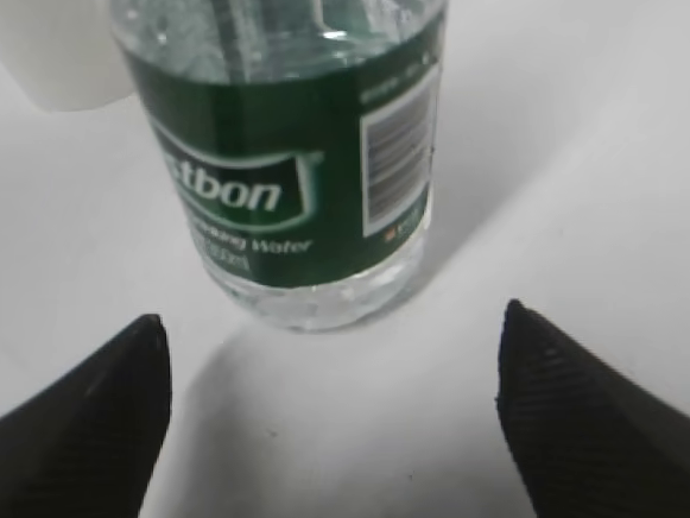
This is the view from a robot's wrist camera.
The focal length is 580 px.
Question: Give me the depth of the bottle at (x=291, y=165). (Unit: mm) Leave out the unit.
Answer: 89

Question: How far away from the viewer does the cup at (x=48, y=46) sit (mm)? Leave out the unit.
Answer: 184

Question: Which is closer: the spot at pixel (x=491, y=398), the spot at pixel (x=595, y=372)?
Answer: spot at pixel (x=595, y=372)

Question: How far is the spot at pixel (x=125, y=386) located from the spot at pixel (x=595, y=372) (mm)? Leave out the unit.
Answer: 76

